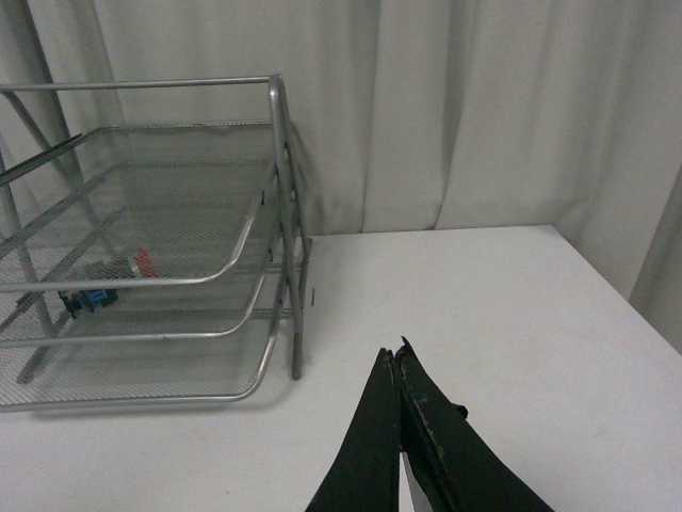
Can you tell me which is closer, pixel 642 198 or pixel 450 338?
pixel 450 338

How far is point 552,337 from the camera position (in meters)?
0.469

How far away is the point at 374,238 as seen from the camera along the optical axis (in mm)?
668

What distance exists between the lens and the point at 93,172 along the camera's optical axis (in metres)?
0.561

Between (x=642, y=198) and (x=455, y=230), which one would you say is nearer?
(x=642, y=198)

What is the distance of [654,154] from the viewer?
536 mm

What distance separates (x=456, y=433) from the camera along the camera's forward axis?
0.070 m

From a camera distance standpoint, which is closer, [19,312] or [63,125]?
[19,312]

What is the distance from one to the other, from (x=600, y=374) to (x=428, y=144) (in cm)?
35.0

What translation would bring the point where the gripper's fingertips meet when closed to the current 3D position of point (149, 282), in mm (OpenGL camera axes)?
(-143, 8, -197)

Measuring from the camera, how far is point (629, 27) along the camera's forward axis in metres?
0.515

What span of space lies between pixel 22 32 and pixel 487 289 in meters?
0.636

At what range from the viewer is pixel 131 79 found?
51.9cm

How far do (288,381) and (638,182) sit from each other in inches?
20.53

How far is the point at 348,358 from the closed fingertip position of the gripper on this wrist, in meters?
0.359

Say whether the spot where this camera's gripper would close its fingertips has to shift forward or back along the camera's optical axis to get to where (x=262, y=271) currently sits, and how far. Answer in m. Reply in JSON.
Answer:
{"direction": "forward", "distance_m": 0.257}

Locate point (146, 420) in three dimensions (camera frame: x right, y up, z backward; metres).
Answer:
(-0.182, -0.149, -0.393)

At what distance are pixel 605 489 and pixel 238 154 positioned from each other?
0.521m

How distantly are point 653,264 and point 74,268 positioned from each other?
2.606ft

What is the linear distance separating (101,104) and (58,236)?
8.55 inches

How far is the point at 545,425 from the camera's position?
37.5 cm

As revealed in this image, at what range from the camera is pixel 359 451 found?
0.067 m

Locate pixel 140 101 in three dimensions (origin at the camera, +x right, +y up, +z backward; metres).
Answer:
(-0.255, 0.202, -0.535)

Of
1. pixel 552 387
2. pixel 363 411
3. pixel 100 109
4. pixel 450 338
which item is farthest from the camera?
pixel 100 109

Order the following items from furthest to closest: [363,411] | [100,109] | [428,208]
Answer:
[428,208]
[100,109]
[363,411]

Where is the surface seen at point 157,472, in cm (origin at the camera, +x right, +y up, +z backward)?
(-15.4, -17.6, -35.1)

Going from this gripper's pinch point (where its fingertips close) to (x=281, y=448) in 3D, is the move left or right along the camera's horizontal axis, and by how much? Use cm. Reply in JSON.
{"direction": "left", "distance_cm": 5.9}
